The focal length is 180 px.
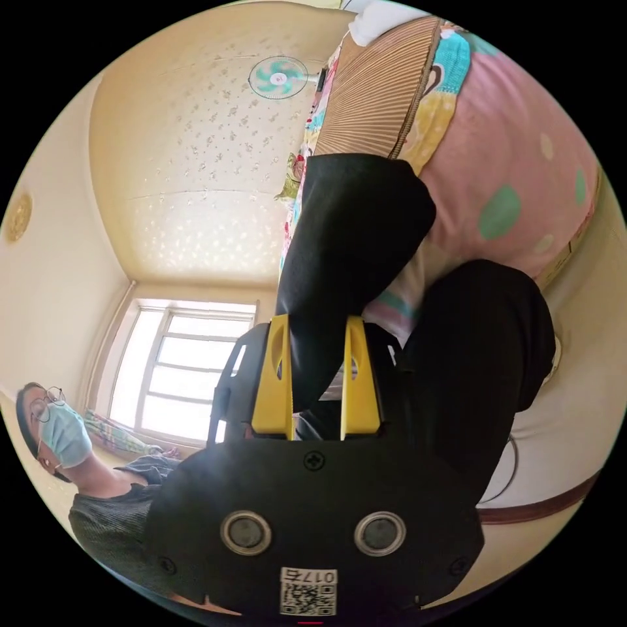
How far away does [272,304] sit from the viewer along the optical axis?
2.504 metres

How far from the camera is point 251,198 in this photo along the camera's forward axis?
1.561m

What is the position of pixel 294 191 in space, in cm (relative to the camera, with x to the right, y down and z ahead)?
(-15.9, -105.6, 129.3)

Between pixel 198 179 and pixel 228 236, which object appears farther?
pixel 228 236

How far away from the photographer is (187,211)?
1.511 metres

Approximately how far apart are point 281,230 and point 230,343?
5.187 feet

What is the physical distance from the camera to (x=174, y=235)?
1699mm

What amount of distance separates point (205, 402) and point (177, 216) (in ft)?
7.077

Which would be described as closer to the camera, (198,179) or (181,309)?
(198,179)

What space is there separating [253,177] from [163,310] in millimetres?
2324

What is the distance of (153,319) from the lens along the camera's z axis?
2177 mm

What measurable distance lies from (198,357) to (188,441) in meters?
1.057

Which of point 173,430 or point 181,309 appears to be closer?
point 173,430

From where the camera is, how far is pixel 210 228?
1759 mm

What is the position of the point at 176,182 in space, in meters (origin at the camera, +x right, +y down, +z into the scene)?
(-1.385, -1.377, 1.204)

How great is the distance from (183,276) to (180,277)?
66 millimetres

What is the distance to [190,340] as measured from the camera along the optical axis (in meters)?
2.197

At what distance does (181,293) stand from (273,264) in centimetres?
146.3

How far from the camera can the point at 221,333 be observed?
2.387 meters

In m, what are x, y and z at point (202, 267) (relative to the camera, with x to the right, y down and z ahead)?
(-1.541, -0.722, 2.191)

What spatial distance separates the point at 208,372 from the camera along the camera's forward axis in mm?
2020
